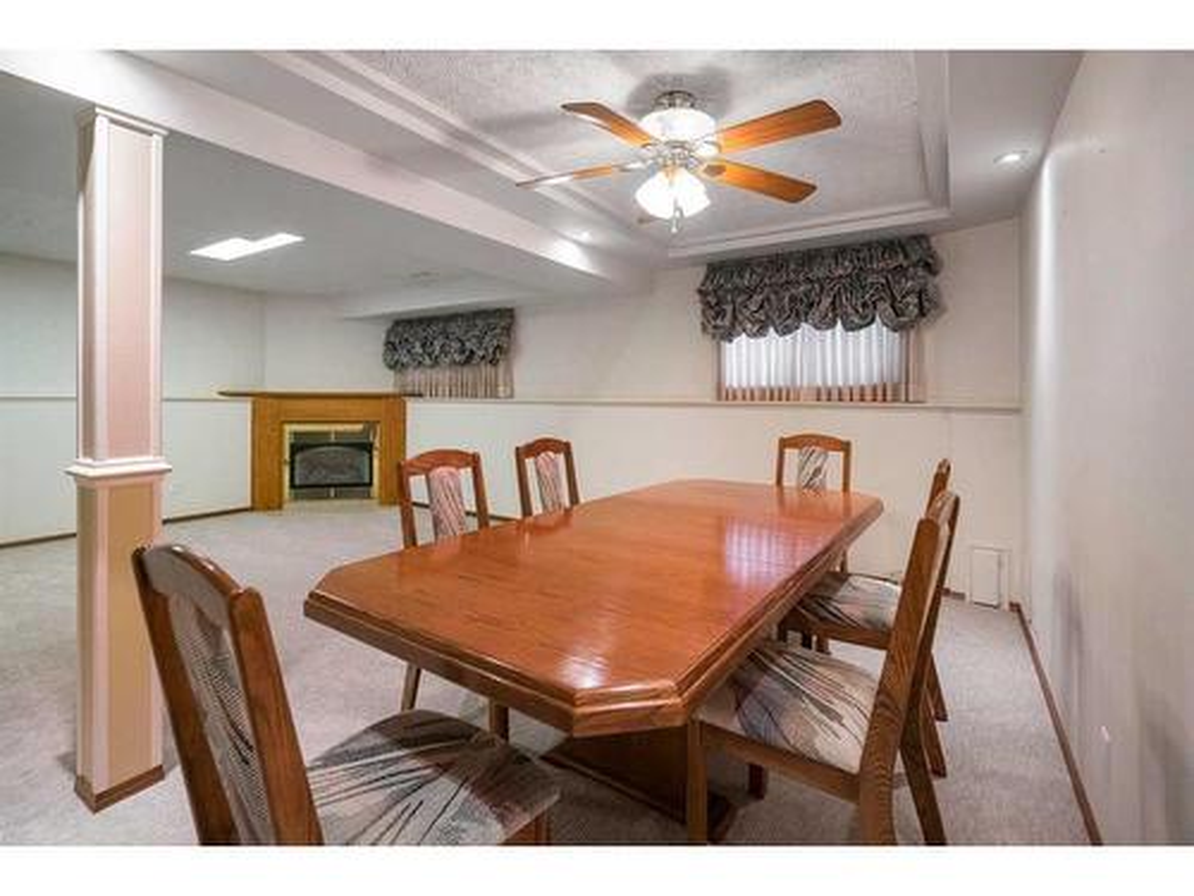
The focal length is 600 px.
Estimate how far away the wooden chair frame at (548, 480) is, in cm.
260.7
